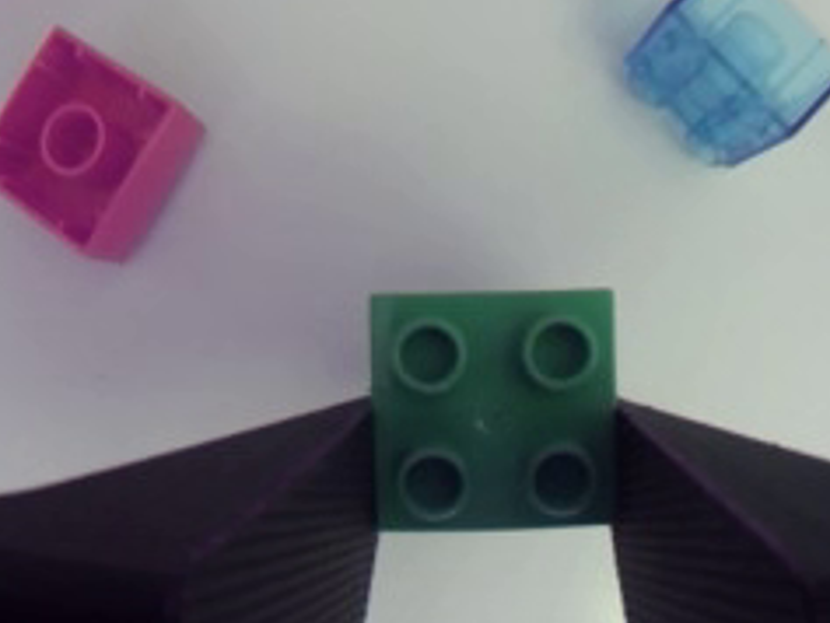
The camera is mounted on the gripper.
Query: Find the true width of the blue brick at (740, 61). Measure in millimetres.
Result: 30 millimetres.
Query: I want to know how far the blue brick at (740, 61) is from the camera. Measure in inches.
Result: 5.1 inches.
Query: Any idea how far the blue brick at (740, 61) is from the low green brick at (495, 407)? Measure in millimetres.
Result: 72 millimetres.
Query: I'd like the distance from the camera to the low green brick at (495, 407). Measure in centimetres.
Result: 9.9 centimetres.
